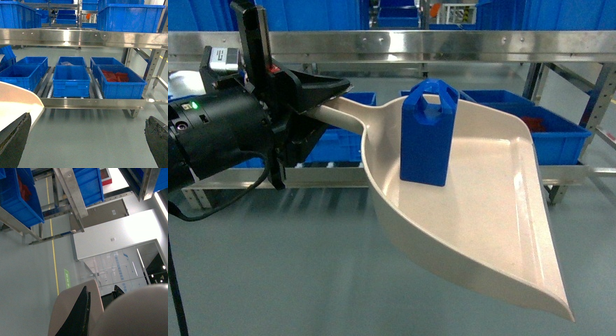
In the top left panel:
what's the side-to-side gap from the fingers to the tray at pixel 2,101 For the tray at pixel 2,101: 16.4 centimetres to the left.
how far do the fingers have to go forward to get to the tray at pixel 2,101 Around 15.4 centimetres forward.
